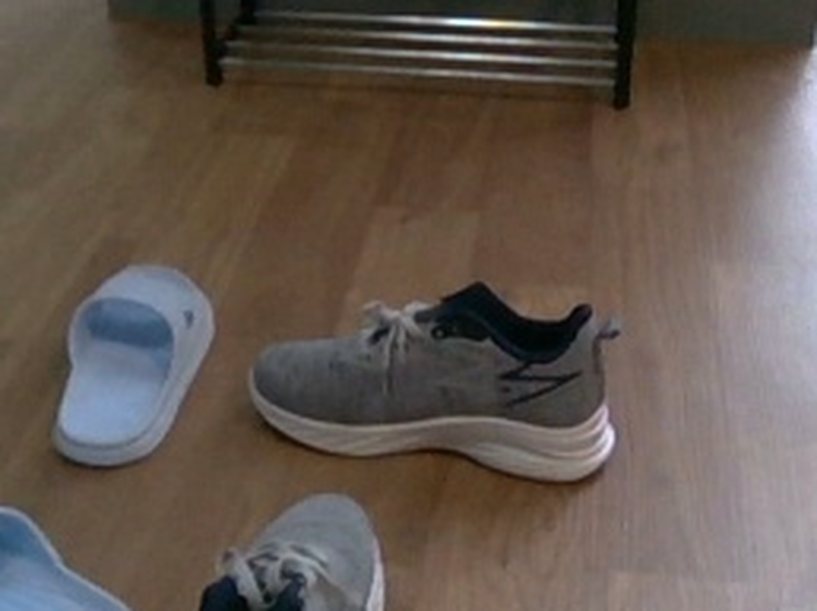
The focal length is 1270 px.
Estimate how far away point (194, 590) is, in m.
0.799
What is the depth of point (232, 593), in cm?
64.1
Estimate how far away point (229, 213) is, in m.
1.229
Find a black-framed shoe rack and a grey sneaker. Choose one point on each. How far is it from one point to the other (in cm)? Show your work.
Black-framed shoe rack: at (248, 30), depth ≈ 166.0 cm
Grey sneaker: at (492, 384), depth ≈ 85.5 cm
Difference across the image ≈ 51.5 cm
Depth difference = 166.0 - 85.5 = 80.5 cm
Distance = sqrt(difference across the image^2 + depth difference^2) = sqrt(51.5^2 + 80.5^2) = 95.6 cm
